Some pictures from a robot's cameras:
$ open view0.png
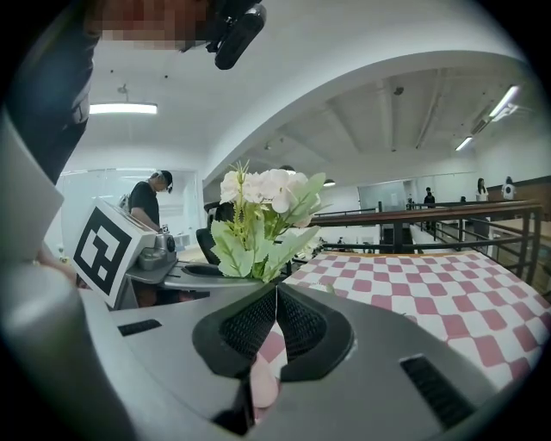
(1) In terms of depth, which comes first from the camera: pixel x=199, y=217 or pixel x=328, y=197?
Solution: pixel x=199, y=217
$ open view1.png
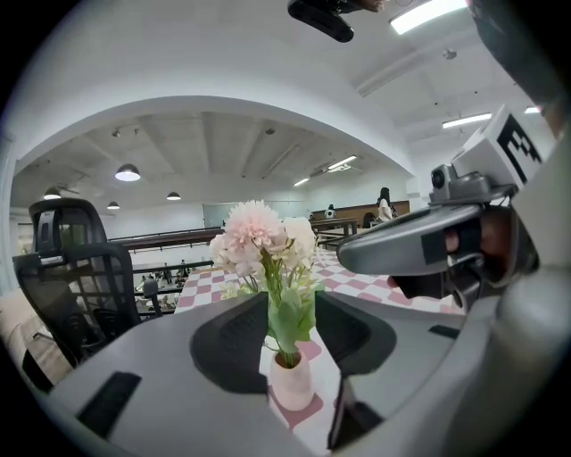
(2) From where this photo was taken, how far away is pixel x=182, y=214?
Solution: approximately 5.35 meters
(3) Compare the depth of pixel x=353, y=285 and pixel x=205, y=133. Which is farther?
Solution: pixel x=205, y=133
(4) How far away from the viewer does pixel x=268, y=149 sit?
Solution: approximately 4.22 meters
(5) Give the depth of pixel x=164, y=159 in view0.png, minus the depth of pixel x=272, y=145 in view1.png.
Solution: -1.62 meters
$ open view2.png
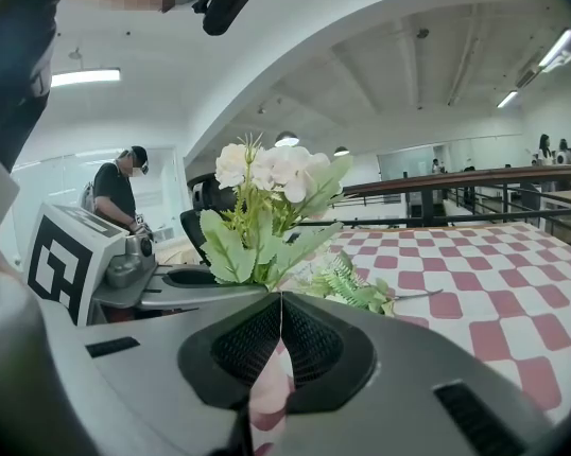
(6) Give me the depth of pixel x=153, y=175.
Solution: approximately 2.79 meters
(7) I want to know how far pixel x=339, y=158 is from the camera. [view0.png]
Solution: approximately 5.47 meters
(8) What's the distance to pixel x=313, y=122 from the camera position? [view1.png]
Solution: approximately 1.39 meters
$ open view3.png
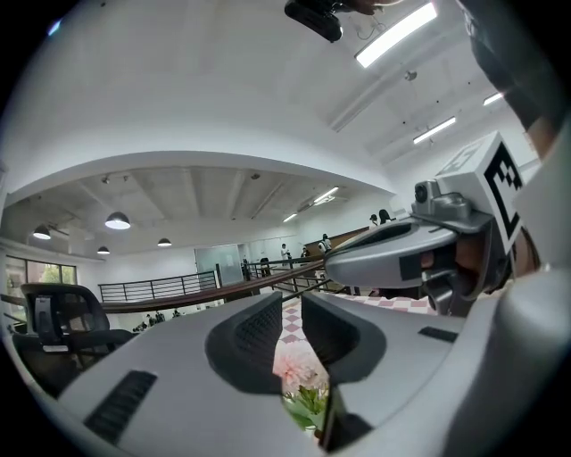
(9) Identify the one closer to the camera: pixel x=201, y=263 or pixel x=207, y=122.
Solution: pixel x=207, y=122
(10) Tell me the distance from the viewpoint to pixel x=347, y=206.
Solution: approximately 5.49 meters
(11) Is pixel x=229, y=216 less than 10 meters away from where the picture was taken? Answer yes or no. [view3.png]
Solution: yes
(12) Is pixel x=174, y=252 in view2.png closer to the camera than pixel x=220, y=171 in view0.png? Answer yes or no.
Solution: yes
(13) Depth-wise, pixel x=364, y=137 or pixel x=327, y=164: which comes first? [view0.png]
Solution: pixel x=364, y=137
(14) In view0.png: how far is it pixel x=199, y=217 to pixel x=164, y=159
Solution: approximately 1.68 meters
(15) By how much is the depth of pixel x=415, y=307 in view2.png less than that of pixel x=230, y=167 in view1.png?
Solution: 5.06 meters
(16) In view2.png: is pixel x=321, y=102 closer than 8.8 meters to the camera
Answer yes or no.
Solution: yes
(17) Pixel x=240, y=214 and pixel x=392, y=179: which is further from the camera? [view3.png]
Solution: pixel x=240, y=214
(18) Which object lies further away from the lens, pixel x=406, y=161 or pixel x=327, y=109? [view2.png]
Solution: pixel x=406, y=161
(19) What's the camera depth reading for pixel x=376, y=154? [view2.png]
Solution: approximately 5.58 meters
